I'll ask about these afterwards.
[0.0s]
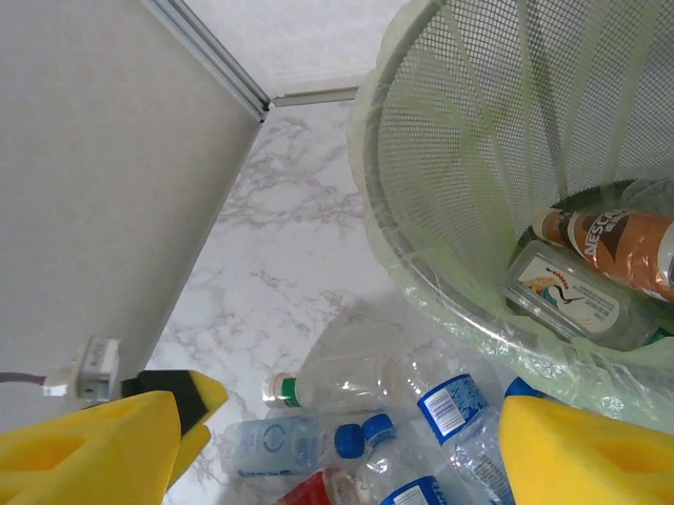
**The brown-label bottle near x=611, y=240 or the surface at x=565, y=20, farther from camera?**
The brown-label bottle near x=611, y=240

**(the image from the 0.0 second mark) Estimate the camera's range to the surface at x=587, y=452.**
About 6.5 cm

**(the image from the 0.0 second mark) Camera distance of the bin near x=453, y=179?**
About 30.2 cm

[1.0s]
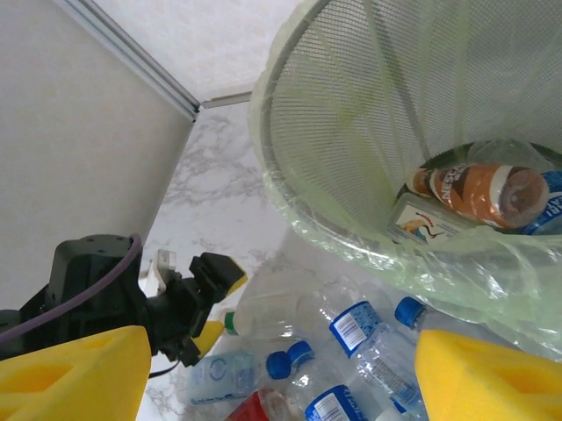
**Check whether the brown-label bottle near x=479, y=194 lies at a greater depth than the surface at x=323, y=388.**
No

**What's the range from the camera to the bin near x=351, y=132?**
About 34.8 cm

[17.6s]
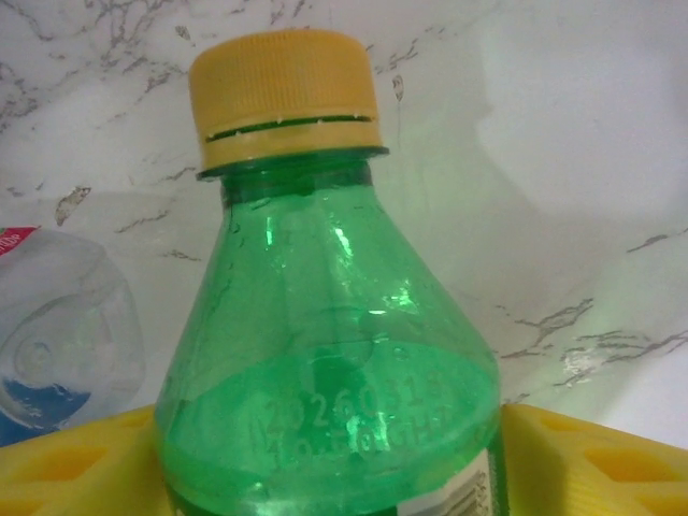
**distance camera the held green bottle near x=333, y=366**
About 5.6 cm

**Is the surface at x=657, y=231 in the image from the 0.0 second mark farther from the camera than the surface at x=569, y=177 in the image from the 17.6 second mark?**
Yes

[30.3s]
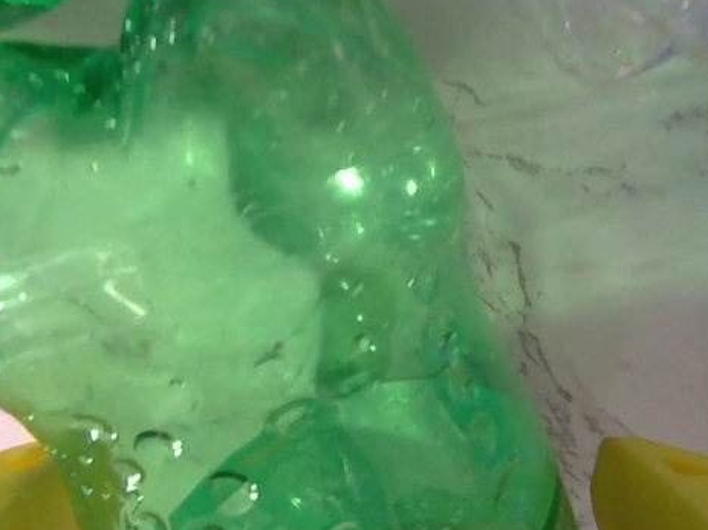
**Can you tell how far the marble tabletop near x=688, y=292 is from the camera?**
About 11.0 cm

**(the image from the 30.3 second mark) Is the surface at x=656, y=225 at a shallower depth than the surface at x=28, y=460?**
No

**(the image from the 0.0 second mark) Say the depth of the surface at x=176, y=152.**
About 75.0 cm

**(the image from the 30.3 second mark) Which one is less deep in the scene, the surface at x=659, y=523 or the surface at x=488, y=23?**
The surface at x=659, y=523

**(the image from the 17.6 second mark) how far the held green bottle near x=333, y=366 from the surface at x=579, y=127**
About 7.9 cm

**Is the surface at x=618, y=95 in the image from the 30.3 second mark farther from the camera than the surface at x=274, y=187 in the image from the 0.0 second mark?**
No

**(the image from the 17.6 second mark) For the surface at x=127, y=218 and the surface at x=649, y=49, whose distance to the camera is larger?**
The surface at x=127, y=218

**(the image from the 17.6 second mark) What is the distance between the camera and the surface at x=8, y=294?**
About 10.9 cm

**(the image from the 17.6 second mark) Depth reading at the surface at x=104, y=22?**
About 10.3 cm

